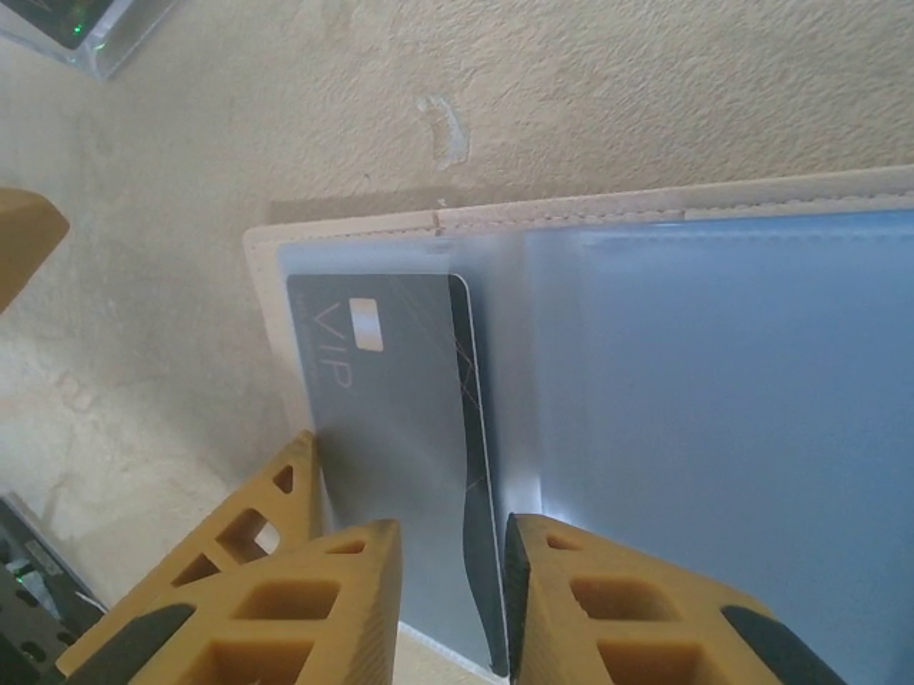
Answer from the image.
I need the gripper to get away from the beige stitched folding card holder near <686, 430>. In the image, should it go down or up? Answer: down
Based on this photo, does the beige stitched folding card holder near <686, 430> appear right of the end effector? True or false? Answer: True.
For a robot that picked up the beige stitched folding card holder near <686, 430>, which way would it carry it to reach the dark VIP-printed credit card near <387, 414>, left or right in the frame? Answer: left
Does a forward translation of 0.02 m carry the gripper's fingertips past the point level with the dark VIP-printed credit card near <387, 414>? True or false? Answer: False.
